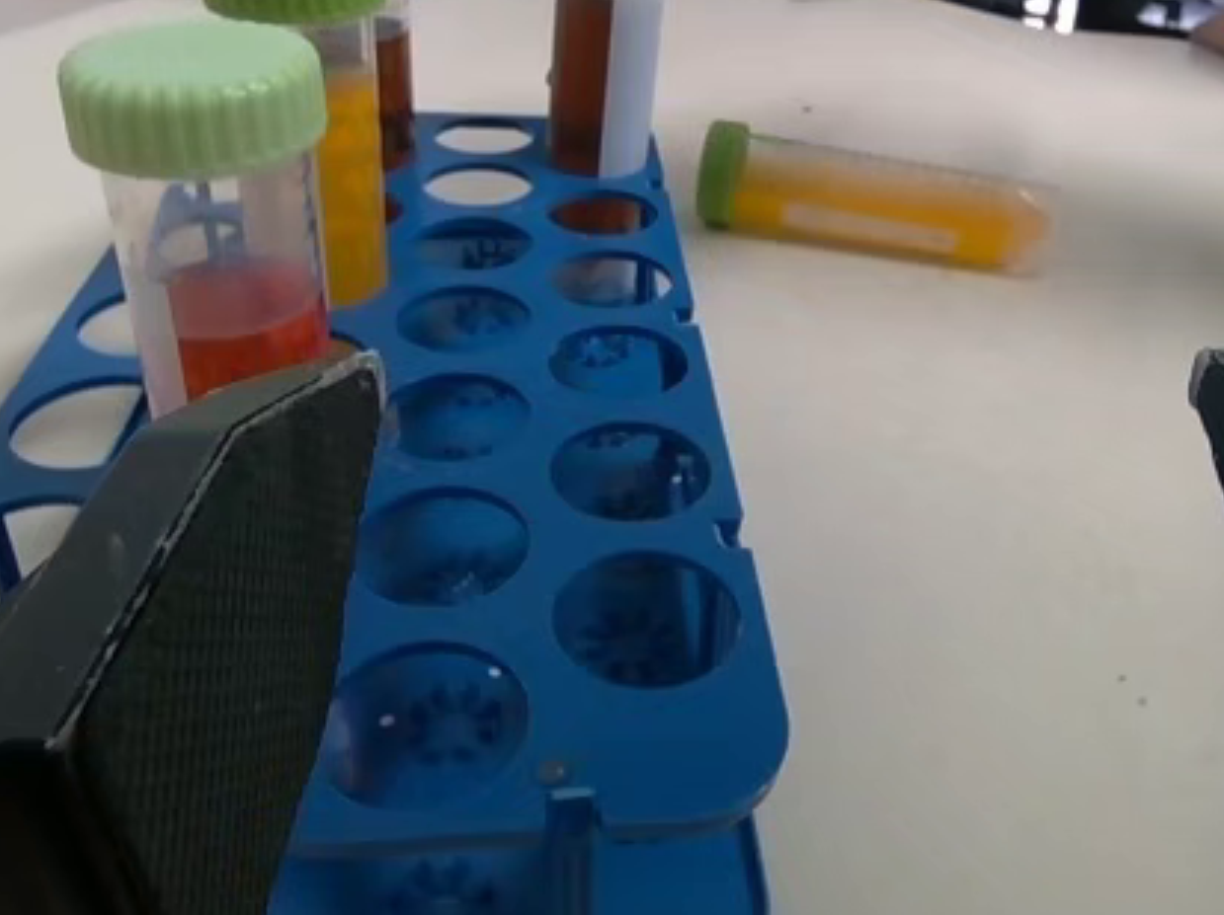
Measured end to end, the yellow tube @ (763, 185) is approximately 0.11 m.
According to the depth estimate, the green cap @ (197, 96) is 0.15 m from the camera.
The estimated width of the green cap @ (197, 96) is 0.03 m.
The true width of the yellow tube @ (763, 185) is 0.03 m.
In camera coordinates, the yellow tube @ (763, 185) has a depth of 0.38 m.
